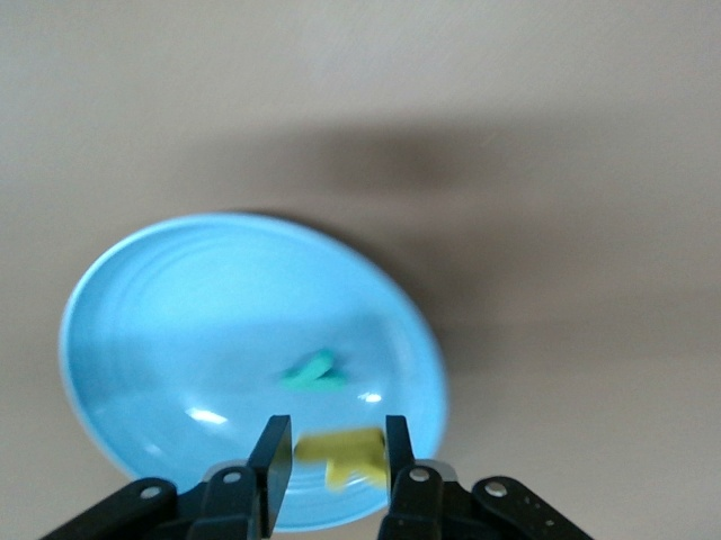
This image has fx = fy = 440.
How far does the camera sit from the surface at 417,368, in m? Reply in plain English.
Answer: In this image, the depth of the surface at 417,368 is roughly 0.216 m.
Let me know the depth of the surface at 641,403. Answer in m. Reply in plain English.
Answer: The surface at 641,403 appears at a camera distance of 0.231 m.
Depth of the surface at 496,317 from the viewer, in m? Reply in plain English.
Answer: The depth of the surface at 496,317 is 0.217 m.
